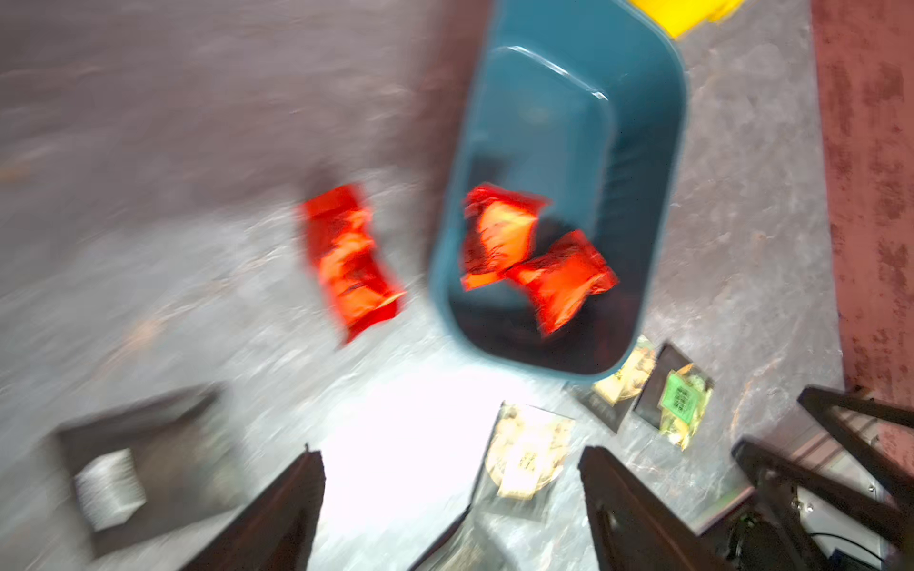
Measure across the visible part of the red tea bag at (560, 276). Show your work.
Actual size ~ 4.5 cm
Endpoints: (546, 253), (580, 307)
Size in the image = sqrt((580 - 546)**2 + (307 - 253)**2) = 64 px
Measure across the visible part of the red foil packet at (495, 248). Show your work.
Actual size ~ 7.2 cm
Endpoints: (486, 284), (510, 191)
Size in the image = sqrt((510 - 486)**2 + (284 - 191)**2) = 96 px
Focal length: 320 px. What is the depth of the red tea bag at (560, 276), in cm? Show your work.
Depth = focal length * actual size / size in the image = 320 * 4.5 / 64 = 22.5 cm
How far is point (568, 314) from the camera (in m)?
0.234
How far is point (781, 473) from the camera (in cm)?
16.6
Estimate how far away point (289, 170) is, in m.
0.217
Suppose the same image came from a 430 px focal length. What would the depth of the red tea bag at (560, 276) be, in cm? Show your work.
Depth = focal length * actual size / size in the image = 430 * 4.5 / 64 = 30.2 cm
